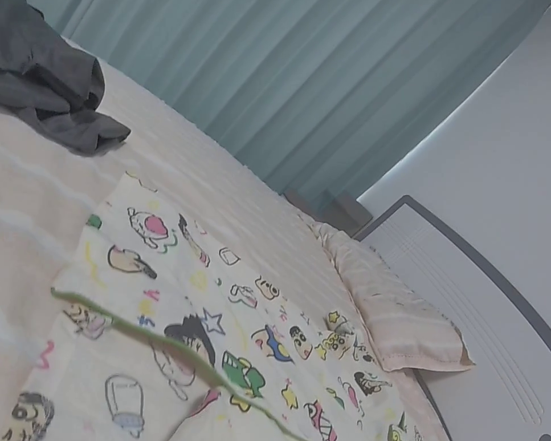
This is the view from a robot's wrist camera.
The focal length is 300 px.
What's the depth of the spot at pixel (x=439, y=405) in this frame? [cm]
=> 80.6cm.
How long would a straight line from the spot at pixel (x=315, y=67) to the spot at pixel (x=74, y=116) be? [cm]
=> 139.4cm.
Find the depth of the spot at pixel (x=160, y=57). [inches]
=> 51.0in.
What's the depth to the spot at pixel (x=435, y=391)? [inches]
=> 33.3in.
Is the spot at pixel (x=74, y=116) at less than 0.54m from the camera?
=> Yep.
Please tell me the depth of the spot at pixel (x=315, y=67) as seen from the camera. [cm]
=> 149.9cm.
